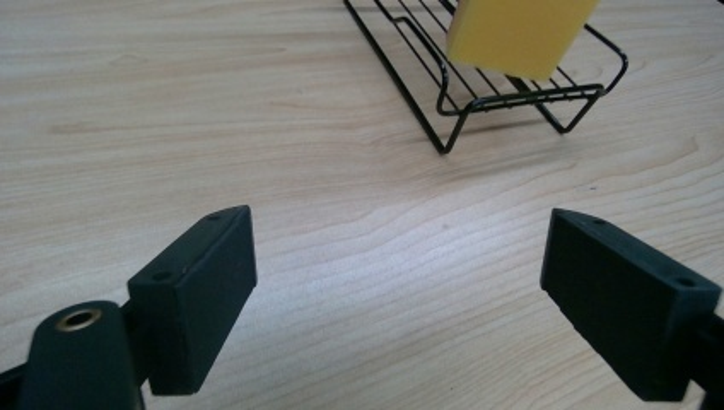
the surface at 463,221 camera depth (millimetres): 211
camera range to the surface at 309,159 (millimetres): 218
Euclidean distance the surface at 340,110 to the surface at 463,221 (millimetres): 108
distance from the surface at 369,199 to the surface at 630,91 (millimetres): 281
